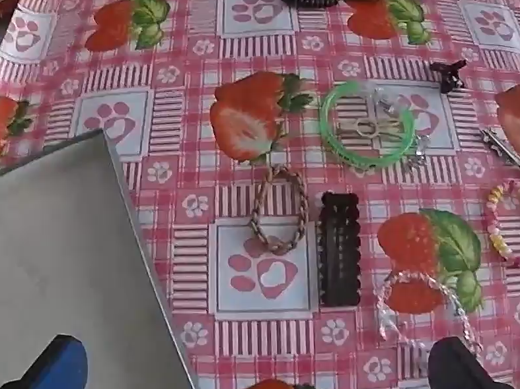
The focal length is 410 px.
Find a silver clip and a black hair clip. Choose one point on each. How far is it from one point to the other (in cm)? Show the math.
Silver clip: at (508, 151), depth ≈ 30.5 cm
Black hair clip: at (337, 250), depth ≈ 28.4 cm
Gap in the image plane ≈ 18.3 cm
Depth gap = 30.5 - 28.4 = 2.1 cm
Distance = √(gap in the image plane² + depth gap²) = √(18.3² + 2.1²) = 18.4 cm
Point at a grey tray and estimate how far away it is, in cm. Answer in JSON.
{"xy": [39, 300], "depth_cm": 27.9}
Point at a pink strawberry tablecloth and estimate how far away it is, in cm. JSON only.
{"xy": [384, 49], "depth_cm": 33.7}
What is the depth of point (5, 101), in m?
0.335
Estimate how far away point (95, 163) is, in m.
0.303
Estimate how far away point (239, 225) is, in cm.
29.6
